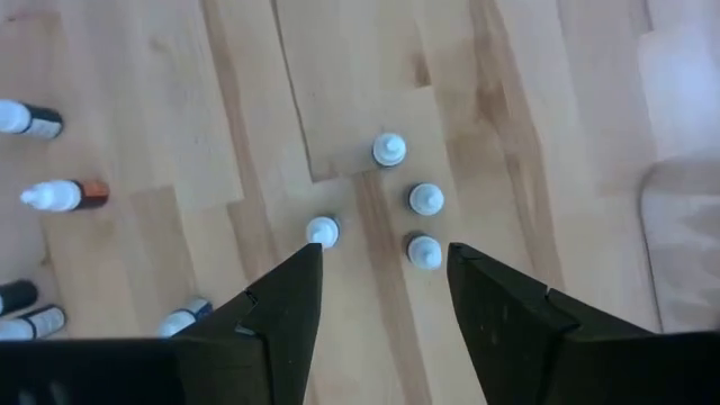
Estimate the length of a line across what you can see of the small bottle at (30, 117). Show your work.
True size: about 1.7 cm
Edge pixels: (27, 135), (32, 106)
Apparent size = sqrt((32 - 27)^2 + (135 - 106)^2) = 29 px
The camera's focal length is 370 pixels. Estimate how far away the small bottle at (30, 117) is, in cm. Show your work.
Depth = focal length * true size / apparent size = 370 * 1.7 / 29 = 21.7 cm
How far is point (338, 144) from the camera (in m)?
0.23
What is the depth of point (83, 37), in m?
0.23
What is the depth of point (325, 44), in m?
0.23
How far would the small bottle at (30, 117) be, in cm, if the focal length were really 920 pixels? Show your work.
Depth = focal length * true size / apparent size = 920 * 1.7 / 29 = 53.9 cm
